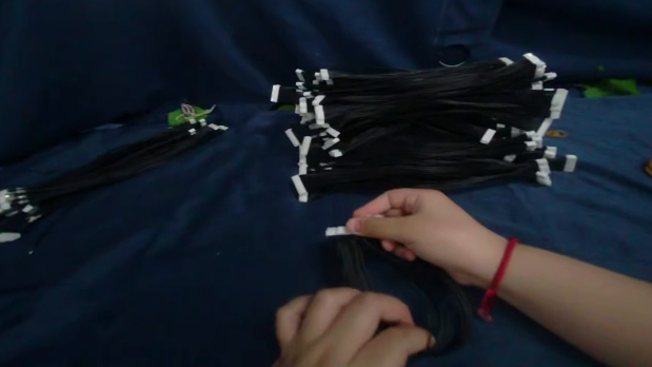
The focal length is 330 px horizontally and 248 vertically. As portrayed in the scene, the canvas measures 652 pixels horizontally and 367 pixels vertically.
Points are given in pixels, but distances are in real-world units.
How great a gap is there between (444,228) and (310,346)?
0.126 meters

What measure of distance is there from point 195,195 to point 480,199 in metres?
0.327

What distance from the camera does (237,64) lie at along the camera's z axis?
0.497 m

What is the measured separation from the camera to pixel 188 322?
0.304 m

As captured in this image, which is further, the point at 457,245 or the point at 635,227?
the point at 635,227

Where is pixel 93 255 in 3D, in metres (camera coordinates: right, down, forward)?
(-0.224, 0.084, 0.378)

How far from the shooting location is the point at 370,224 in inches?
11.36

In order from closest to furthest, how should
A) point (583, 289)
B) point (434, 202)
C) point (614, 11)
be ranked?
point (583, 289) → point (434, 202) → point (614, 11)

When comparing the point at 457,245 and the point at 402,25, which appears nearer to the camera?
the point at 457,245

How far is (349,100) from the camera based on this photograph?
394 millimetres

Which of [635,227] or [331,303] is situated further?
[635,227]

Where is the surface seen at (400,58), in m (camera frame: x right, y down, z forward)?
(0.112, -0.251, 0.457)

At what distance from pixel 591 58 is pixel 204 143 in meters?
0.618

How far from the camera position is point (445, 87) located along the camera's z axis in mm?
364

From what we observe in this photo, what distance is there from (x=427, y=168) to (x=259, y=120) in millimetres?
312

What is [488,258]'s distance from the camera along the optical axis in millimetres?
247

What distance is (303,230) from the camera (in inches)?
14.26

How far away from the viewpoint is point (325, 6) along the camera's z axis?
387 mm

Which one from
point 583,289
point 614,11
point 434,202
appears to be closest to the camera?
point 583,289

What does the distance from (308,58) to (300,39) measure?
42 millimetres

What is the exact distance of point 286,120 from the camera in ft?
1.786

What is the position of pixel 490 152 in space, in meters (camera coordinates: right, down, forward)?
(0.186, -0.047, 0.367)

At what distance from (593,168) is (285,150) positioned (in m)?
0.381
